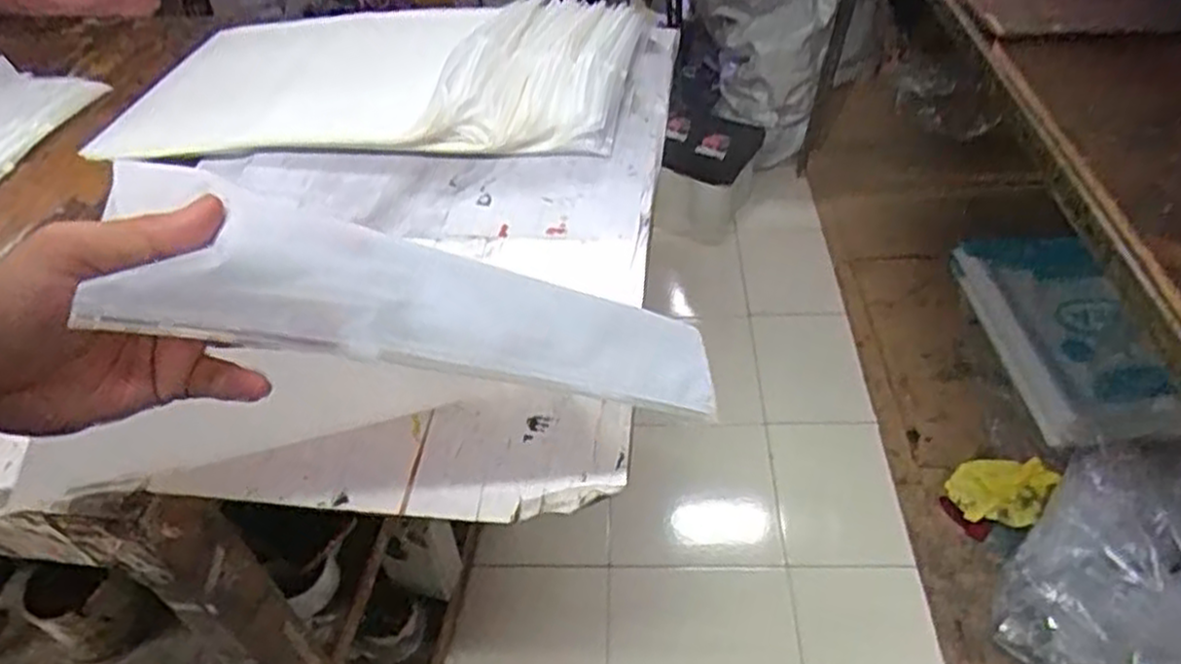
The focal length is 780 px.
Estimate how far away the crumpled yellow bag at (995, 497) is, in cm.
134.2
